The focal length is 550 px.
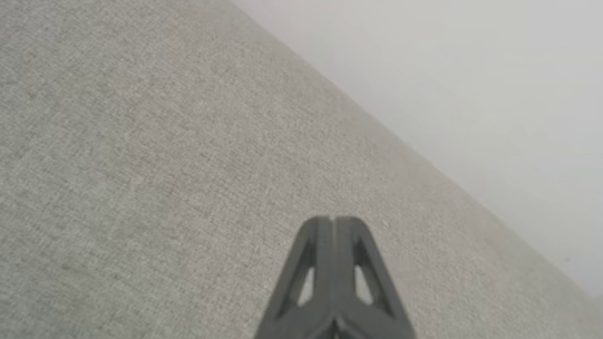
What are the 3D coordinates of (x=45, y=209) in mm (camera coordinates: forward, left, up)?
(204, 92, -14)

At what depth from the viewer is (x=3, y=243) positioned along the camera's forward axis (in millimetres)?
187

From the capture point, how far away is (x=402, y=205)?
0.354 m

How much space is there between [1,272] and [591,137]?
669 millimetres

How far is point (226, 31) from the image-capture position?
1.222 feet

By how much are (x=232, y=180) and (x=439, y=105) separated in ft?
1.469

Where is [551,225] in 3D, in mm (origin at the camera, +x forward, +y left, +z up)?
(749, -351, -80)

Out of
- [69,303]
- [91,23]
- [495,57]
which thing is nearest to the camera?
[69,303]

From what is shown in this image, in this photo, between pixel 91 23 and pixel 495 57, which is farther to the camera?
pixel 495 57

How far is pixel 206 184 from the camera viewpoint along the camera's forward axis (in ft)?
0.853

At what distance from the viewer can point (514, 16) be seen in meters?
0.587

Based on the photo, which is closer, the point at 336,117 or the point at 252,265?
the point at 252,265

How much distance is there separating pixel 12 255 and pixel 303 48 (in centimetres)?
49.3

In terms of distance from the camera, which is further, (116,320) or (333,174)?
(333,174)

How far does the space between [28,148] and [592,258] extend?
0.780 meters

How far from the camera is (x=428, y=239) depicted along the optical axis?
34.6 cm

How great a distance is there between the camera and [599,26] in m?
0.580

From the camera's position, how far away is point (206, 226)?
0.801ft

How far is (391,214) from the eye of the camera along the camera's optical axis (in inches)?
13.33

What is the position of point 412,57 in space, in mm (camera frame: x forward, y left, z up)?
(630, -131, 132)

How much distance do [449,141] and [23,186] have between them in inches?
22.29

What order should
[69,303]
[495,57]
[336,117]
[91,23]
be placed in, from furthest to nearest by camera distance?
[495,57]
[336,117]
[91,23]
[69,303]

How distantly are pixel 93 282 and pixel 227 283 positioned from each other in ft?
0.181
